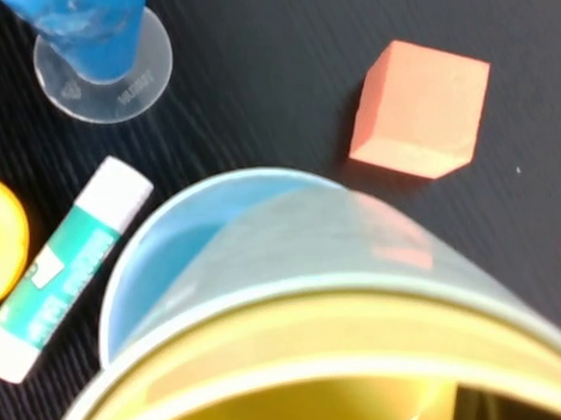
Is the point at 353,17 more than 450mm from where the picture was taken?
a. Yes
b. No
b
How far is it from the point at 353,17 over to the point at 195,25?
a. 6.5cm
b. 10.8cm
a
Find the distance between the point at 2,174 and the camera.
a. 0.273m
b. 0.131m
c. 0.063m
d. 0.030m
a
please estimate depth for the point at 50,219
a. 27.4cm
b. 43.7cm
a
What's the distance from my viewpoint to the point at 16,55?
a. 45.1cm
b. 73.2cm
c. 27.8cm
c
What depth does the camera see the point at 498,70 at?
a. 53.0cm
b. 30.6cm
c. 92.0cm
b
